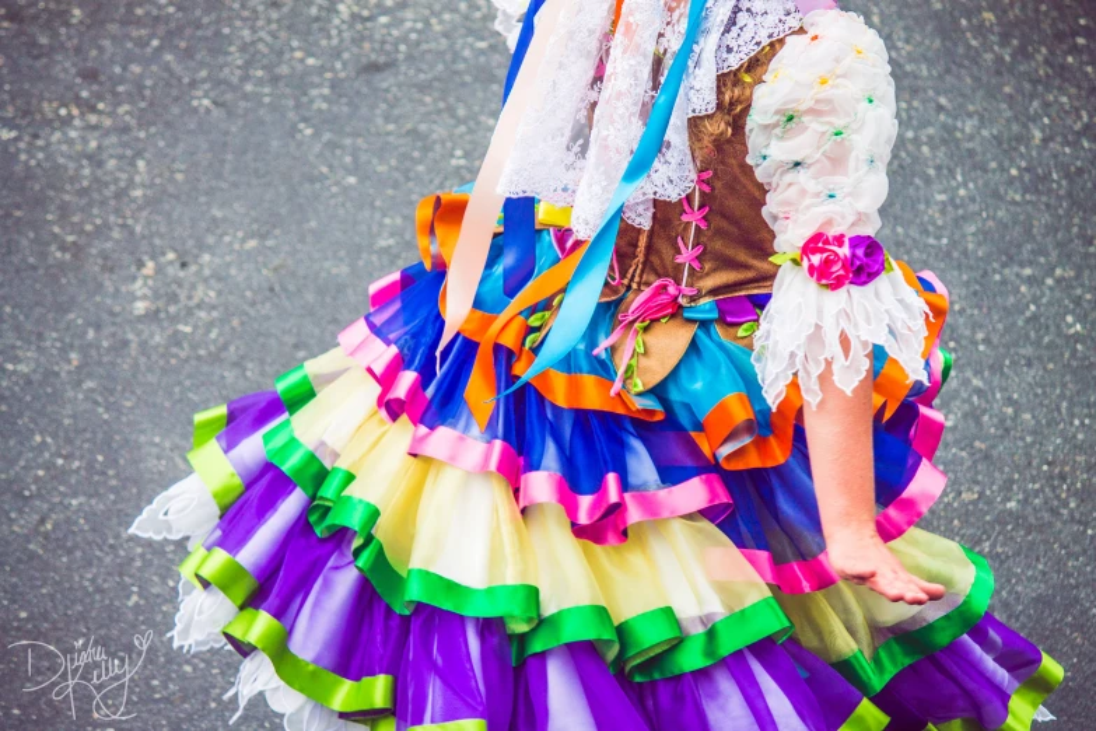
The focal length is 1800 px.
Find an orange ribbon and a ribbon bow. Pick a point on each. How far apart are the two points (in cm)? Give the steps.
Orange ribbon: pixel (486, 349), depth ≈ 178.3 cm
Ribbon bow: pixel (641, 315), depth ≈ 181.1 cm
Difference across the image ≈ 15.9 cm
Depth difference = 181.1 - 178.3 = 2.8 cm
Distance = √(difference across the image² + depth difference²) = √(15.9² + 2.8²) = 16.1 cm
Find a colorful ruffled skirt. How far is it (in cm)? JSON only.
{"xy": [567, 541], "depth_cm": 175.2}
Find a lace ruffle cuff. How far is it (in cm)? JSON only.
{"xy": [837, 317], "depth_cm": 163.0}
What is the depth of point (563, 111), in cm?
176.1
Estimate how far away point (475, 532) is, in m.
1.740
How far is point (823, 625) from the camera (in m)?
1.821
